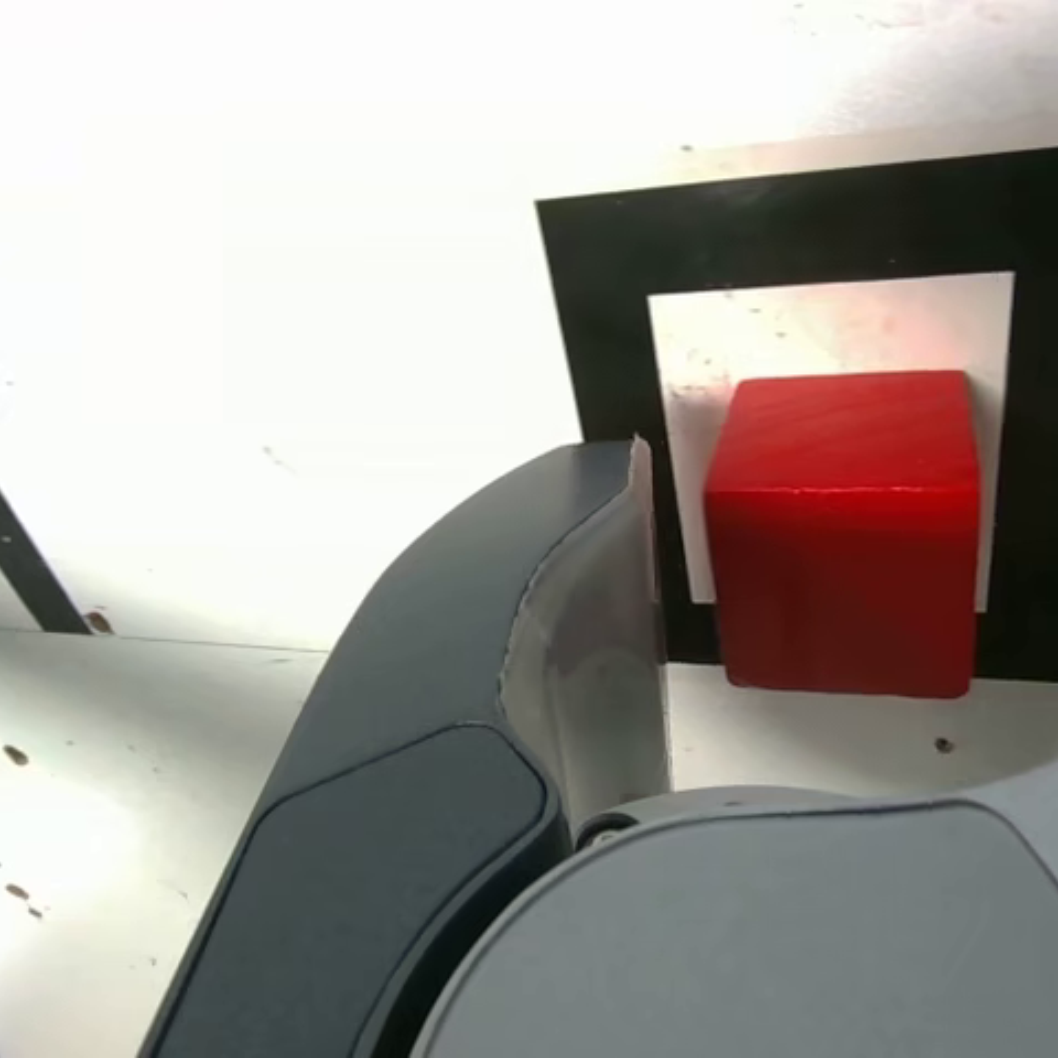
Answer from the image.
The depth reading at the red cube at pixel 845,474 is thirteen centimetres.
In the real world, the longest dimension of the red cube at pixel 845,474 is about five centimetres.
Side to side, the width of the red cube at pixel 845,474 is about four centimetres.
